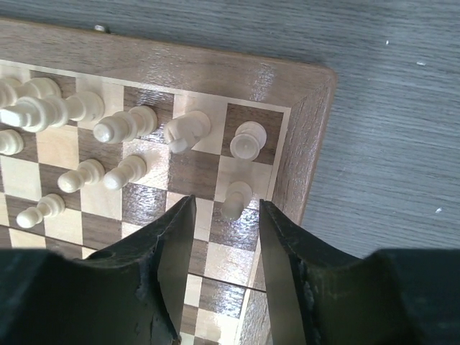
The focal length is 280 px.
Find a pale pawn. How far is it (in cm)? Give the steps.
Pixel: (90, 172)
Edges: (59, 187), (102, 166)
Size in the image = √((102 - 59)² + (187 - 166)²) = 48 px
Physical size ≈ 2.8 cm
Depth = focal length × physical size / size in the image = 280 × 2.8 / 48 = 16.3 cm
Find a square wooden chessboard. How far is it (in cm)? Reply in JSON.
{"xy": [226, 312], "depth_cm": 20.0}
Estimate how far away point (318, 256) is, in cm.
7.4
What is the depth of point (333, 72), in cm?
14.0
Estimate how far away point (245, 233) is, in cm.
17.6
